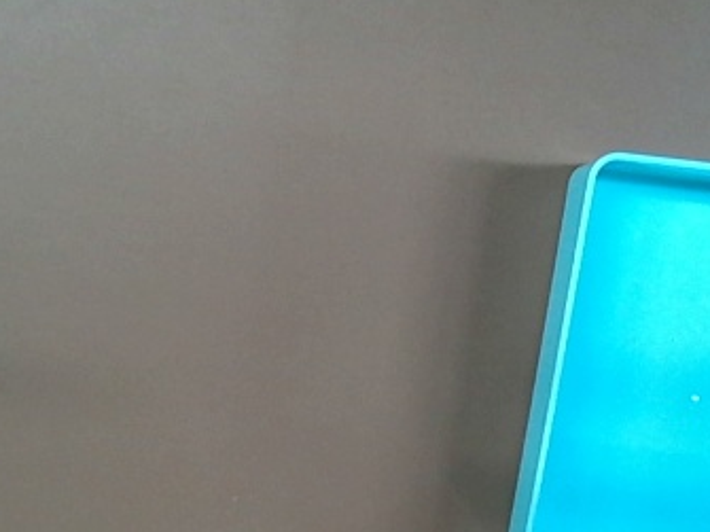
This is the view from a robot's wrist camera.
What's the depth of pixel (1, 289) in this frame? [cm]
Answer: 57.9cm
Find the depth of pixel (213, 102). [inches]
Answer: 21.7in
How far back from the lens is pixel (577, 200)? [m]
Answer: 0.484m
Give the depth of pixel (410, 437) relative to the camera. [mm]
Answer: 577mm
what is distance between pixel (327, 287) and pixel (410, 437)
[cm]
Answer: 12.3cm
